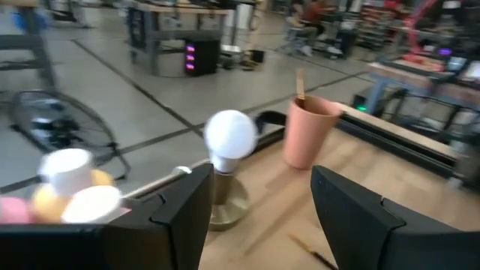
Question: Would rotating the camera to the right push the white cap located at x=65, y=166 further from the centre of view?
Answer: Yes.

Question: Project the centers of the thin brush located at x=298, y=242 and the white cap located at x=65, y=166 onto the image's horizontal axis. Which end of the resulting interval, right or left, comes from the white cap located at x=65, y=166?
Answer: Left.

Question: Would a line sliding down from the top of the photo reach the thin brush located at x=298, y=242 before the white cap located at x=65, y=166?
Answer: No.

